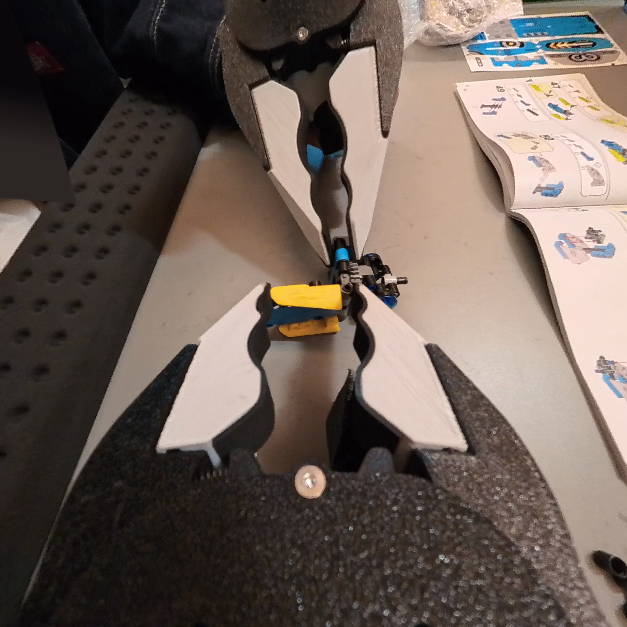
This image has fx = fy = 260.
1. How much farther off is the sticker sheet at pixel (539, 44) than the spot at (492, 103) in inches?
My estimate is 1.9 inches.
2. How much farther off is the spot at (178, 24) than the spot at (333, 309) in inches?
My estimate is 2.8 inches.
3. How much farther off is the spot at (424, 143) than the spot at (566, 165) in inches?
My estimate is 2.0 inches.
